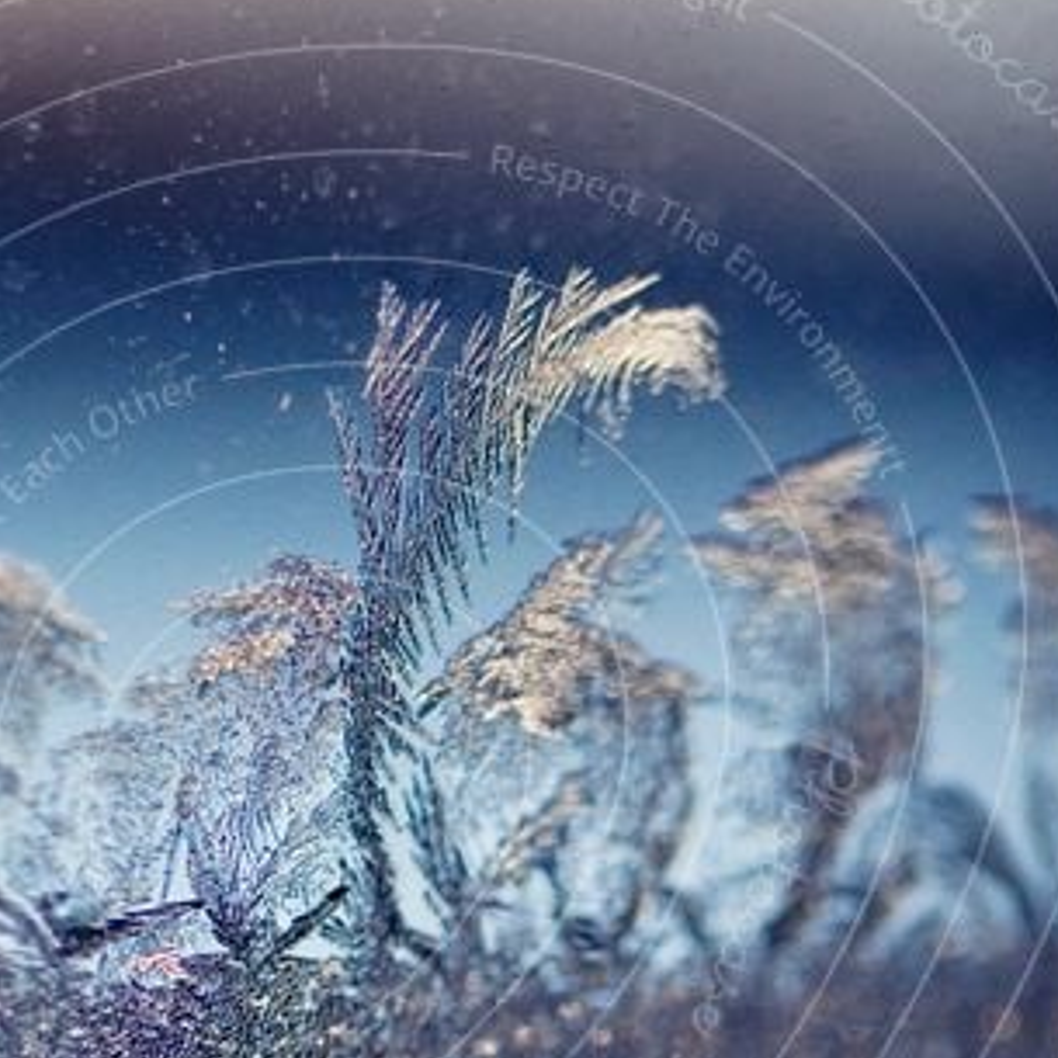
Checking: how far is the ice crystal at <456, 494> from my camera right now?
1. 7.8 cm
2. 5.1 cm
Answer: 1.
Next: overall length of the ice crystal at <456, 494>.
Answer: 1.9 cm
